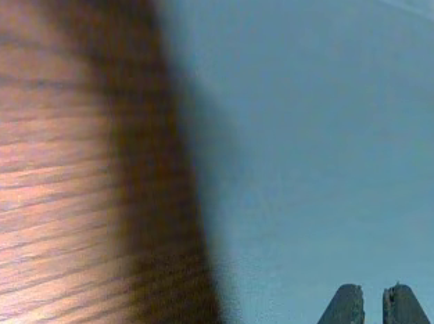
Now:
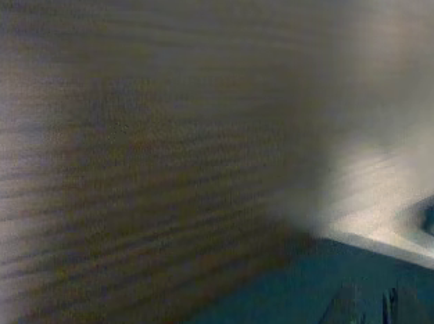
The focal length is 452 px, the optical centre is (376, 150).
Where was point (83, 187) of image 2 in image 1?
[141, 299]
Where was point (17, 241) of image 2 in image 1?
out of view
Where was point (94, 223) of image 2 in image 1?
out of view
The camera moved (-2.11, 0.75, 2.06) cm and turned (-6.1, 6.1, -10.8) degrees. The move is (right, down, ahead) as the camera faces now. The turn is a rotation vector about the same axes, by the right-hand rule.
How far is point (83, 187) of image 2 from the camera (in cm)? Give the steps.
Match in image 1: (141, 299)
Lens distortion: small
Corrected for the turn = (141, 299) rotated by (6.1, -6.1, 10.8) degrees = (62, 203)
Parallax in x = 62 - 83 = -21 px
Pixels from centre = 62 - 376 = -314 px
Depth = (focal length * move right - pixels from centre * move ahead) / parallax = (452 * (-2.11) - (-314) * 2.06) / (-21) = (-953.72 - (-646.84)) / (-21) = -306.88 / (-21) = 14.6 cm
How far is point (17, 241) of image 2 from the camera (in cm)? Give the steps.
Match in image 1: out of view, so can't triangulate
Depth by eye ≈ 12.8 cm
